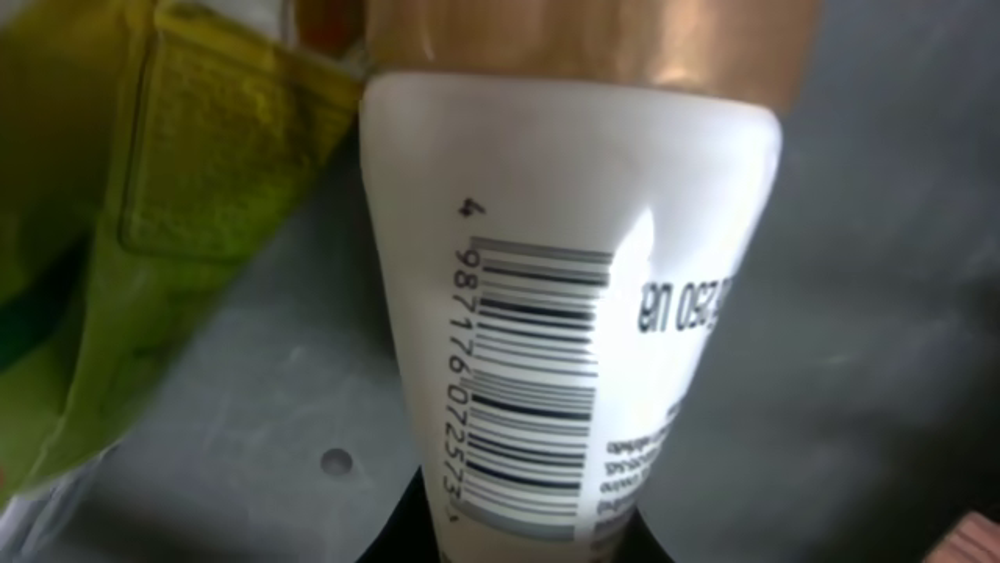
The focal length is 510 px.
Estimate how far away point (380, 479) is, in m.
0.113
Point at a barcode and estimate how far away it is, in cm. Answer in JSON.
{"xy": [528, 382], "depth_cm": 6.4}
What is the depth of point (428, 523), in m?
0.070
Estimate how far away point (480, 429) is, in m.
0.067
